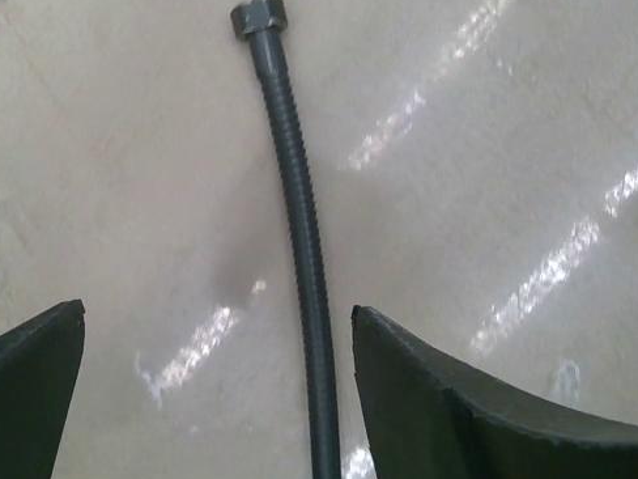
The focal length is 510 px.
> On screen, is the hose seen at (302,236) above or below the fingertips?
Above
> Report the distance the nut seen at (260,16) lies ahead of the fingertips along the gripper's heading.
13.0 centimeters
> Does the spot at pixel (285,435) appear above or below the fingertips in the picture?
Below
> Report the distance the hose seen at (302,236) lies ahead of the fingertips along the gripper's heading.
6.7 centimeters
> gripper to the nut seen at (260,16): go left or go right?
Right
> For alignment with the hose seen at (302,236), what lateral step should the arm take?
3.5 centimeters right
